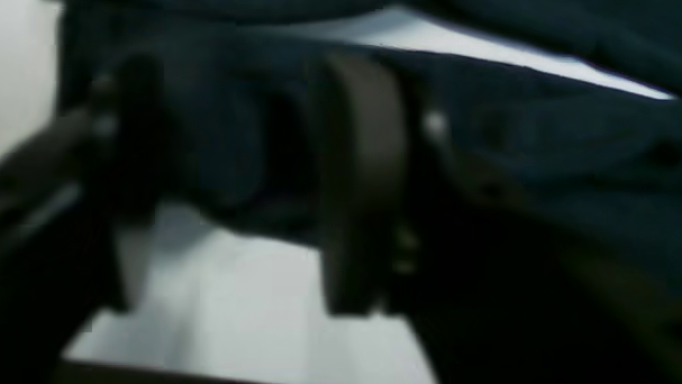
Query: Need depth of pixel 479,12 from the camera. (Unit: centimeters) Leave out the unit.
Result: 19.2
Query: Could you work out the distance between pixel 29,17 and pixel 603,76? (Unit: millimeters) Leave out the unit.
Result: 182
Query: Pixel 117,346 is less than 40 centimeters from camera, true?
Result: yes
